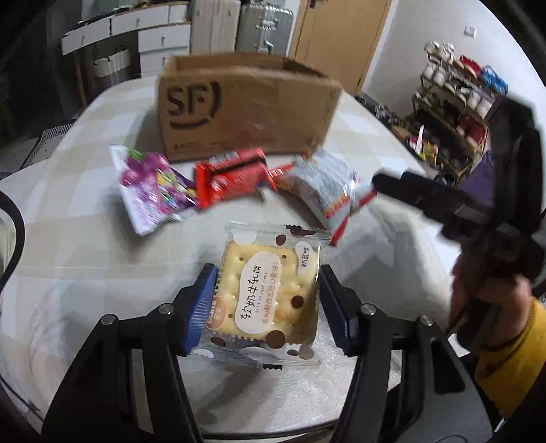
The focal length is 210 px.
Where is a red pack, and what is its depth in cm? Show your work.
Location: (232, 174)
Opposite edges: (196, 185), (267, 167)
Size in the image = sqrt((267 - 196)**2 + (185 - 167)**2) = 73 px
Real size ~ 7.4 cm
Distance = focal length * real size / size in the image = 210 * 7.4 / 73 = 21.3 cm
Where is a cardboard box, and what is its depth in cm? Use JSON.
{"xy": [218, 103], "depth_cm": 19.1}
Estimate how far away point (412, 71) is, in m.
1.450
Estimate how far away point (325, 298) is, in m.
0.095
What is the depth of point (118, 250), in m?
0.174
